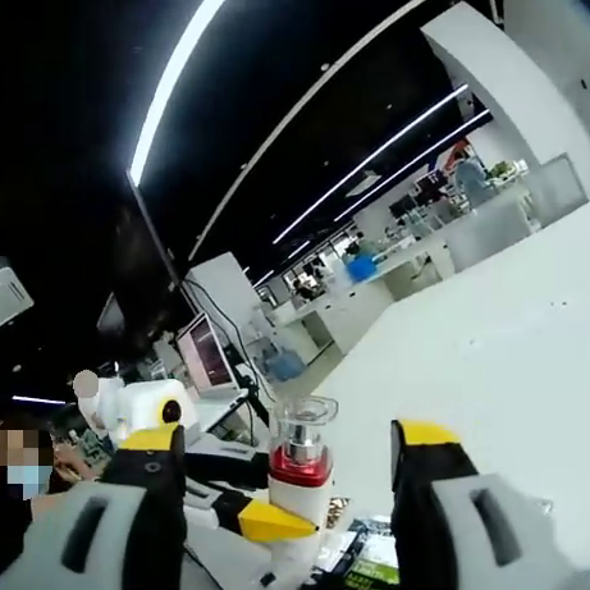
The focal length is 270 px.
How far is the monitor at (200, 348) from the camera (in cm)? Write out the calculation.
Physical size ≈ 21.9 cm
Endpoints: (190, 324), (218, 390)
Size in the image = √((218 - 190)² + (390 - 324)²) = 72 px
Depth = focal length × physical size / size in the image = 270 × 21.9 / 72 = 82.1 cm
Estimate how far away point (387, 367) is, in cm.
63.1
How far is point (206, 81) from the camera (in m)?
1.533
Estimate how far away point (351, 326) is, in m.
3.041
